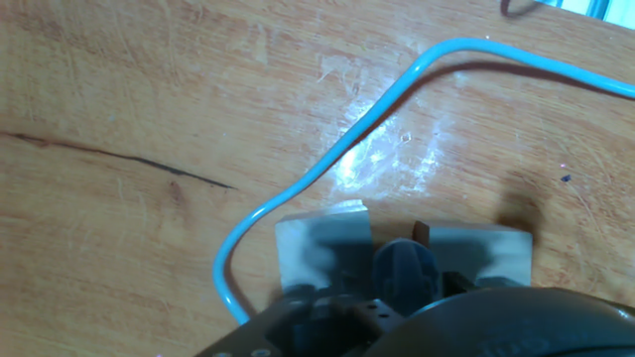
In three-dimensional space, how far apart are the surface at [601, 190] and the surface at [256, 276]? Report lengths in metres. It comes to 0.215 metres.
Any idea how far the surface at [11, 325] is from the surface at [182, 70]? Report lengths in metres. Close to 0.198 metres.
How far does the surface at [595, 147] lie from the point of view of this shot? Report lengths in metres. Its depth is about 0.270 metres.
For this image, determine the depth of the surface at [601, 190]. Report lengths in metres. It's about 0.269 metres away.
